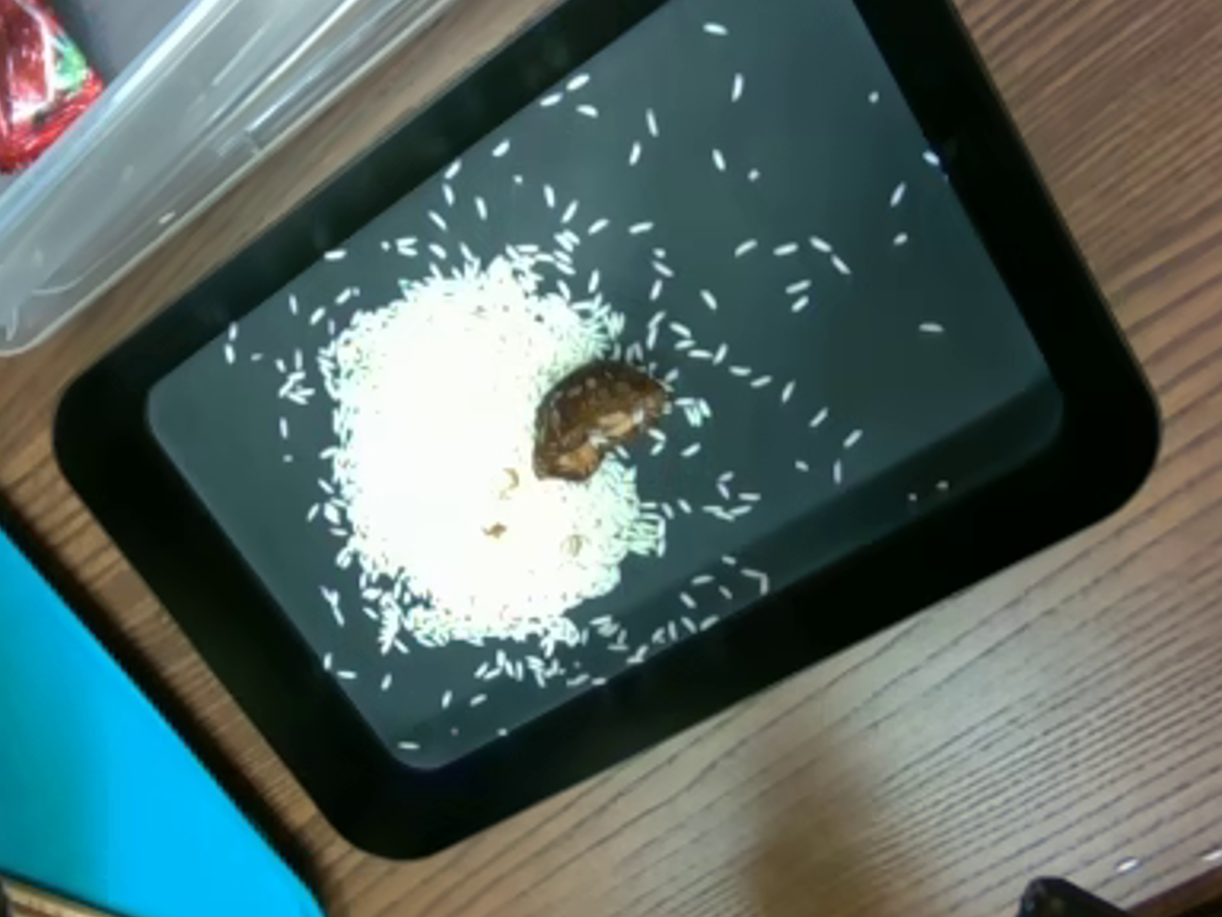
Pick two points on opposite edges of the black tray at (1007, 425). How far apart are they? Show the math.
Actual size ≈ 28.0 cm
Edge pixels: (167, 601), (1027, 158)
Size in the image = √((1027 - 167)² + (601 - 158)²) = 967 px
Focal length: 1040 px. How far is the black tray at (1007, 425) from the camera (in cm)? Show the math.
Depth = focal length · actual size / size in the image = 1040 · 28.0 / 967 = 30.1 cm
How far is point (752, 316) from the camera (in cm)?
30.4
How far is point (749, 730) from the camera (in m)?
0.351
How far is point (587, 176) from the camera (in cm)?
29.7
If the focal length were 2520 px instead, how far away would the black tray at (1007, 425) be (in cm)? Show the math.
Depth = focal length · actual size / size in the image = 2520 · 28.0 / 967 = 73.0 cm
